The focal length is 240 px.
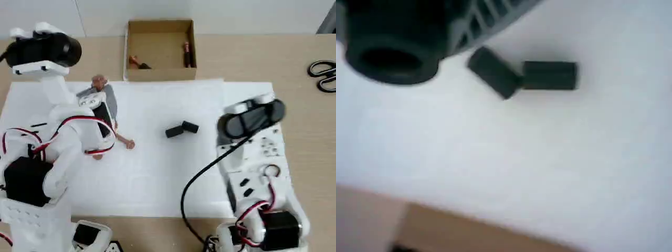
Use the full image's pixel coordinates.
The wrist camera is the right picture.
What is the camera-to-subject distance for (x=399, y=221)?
0.28m

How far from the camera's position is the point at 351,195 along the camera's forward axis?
0.29 meters

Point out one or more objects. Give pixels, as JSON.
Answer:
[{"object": "black sleeve", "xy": [388, 55]}]
